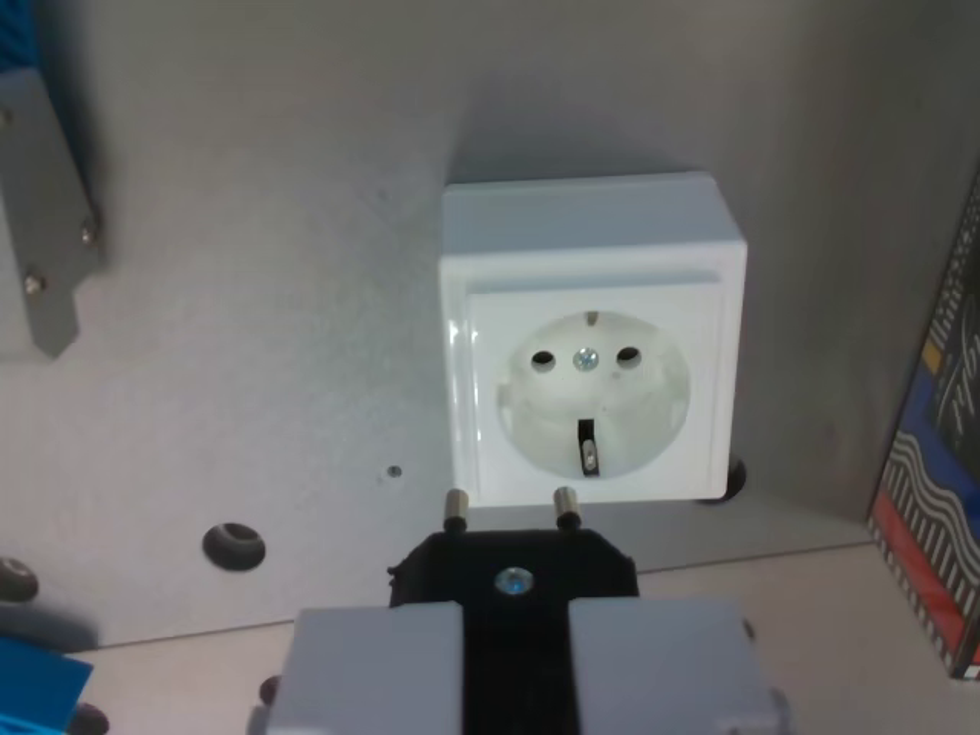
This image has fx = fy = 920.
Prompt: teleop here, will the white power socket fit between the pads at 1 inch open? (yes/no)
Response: no

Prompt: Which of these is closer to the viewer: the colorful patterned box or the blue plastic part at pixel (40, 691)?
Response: the colorful patterned box

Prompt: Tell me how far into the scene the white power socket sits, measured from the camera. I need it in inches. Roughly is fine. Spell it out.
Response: eight inches

